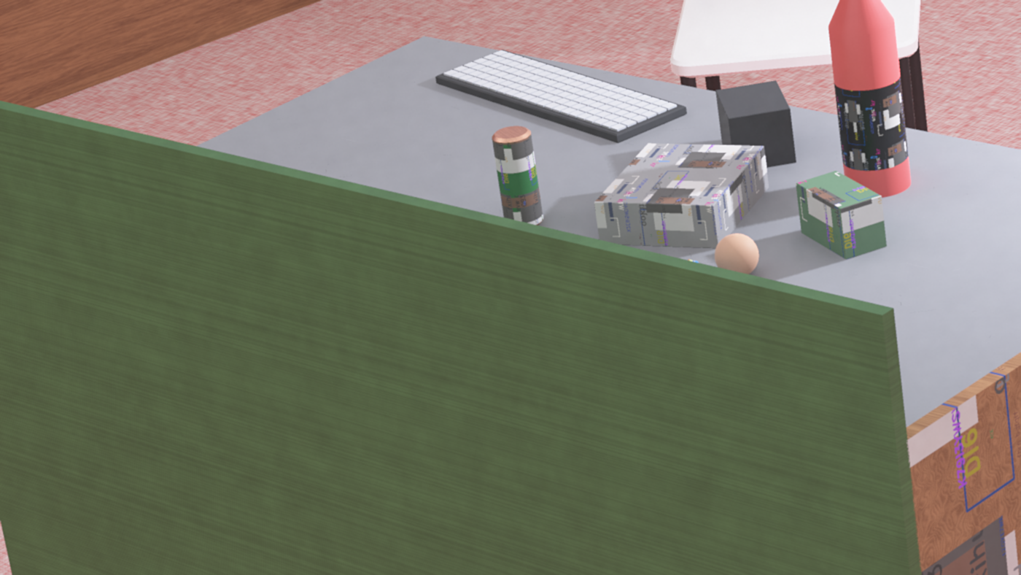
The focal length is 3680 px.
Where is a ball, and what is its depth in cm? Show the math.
Position in the image: (736, 253)
Opposite edges: (716, 247), (757, 257)
Span in pixels = √((757 − 716)² + (257 − 247)²) = 42 px
Real span ≈ 5.4 cm
Depth = focal length × real span ÷ span in pixels = 3680 × 5.4 ÷ 42 = 473.1 cm
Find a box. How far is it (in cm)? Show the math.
Position in the image: (682, 195)
Opposite edges: (602, 193), (760, 197)
Span in pixels = √((760 − 602)² + (197 − 193)²) = 158 px
Real span ≈ 21.9 cm
Depth = focal length × real span ÷ span in pixels = 3680 × 21.9 ÷ 158 = 510.1 cm
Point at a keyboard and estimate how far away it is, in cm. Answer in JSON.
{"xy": [561, 95], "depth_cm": 538.1}
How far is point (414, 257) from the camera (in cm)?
443.2
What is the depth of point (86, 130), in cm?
480.0
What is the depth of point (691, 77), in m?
6.55
